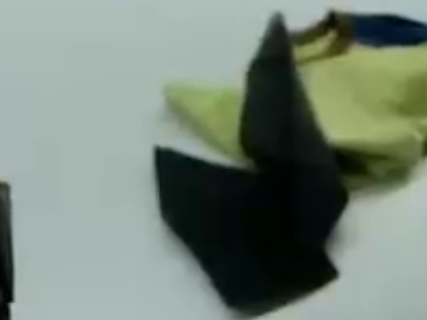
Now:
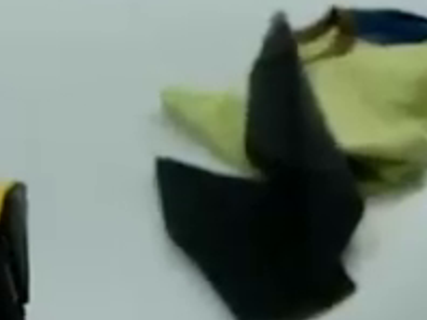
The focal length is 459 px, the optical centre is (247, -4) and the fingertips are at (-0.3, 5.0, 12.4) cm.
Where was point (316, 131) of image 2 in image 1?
[307, 127]
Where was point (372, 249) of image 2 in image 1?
[355, 239]
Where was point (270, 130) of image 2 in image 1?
[264, 125]
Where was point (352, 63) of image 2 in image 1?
[346, 64]
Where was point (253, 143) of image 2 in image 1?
[247, 137]
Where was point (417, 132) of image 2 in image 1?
[405, 130]
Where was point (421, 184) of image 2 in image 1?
[407, 180]
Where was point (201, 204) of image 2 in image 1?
[195, 192]
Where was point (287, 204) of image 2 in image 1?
[278, 195]
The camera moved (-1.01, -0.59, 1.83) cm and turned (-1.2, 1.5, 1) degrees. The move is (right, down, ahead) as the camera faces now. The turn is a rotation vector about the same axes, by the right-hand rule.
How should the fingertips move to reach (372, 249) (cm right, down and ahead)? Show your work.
Match in image 1: (355, 239)
Lens distortion: too large to triangulate
Depth by eye: about 24.4 cm
Right of the camera: about 7.6 cm
Down from the camera: about 15.5 cm
From the fingertips = (right, down, depth) - fingertips = (7.6, 15.5, 24.4) - (-0.3, 5.0, 12.4) = (7.9, 10.5, 12.0) cm
Would closing now pinch that exact spot? no
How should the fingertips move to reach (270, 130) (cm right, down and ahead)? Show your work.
Match in image 1: (264, 125)
Lens distortion: small
With the camera's turn undone = (264, 125) rotated by (1.2, -1.5, -1) degrees = (254, 114)
Disparity in x = 254 - 270 = -16 px
Pixels from centre = 254 - 247 = 7 px
Depth = (focal length * move right - pixels from centre * move ahead) / disparity = (459 * (-1.01) - 7 * 1.83) / (-16) = (-463.59 - 12.81) / (-16) = -476.4 / (-16) = 29.8 cm
Right of the camera: about 1.5 cm
Down from the camera: about 8.9 cm
From the fingertips = (right, down, depth) - fingertips = (1.5, 8.9, 29.8) - (-0.3, 5.0, 12.4) = (1.8, 3.9, 17.4) cm
Would closing now pinch that exact spot? no
